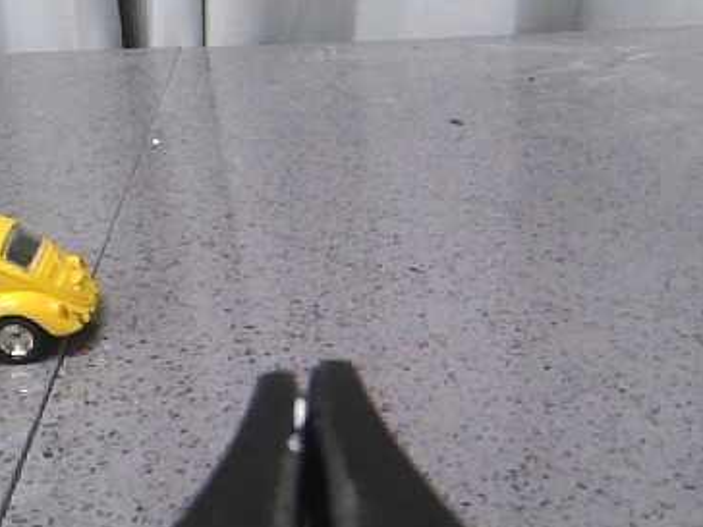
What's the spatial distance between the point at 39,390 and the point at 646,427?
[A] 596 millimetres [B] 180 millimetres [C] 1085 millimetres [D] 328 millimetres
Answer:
B
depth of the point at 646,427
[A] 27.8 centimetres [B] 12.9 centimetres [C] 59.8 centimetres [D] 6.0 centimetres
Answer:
A
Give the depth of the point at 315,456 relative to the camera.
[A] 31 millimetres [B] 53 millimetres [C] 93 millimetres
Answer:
C
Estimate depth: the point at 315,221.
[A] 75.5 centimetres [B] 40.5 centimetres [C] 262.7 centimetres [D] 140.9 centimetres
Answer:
B
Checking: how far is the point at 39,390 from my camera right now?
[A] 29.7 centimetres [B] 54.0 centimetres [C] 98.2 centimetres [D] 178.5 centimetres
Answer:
A
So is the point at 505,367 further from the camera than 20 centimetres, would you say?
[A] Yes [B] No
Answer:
A
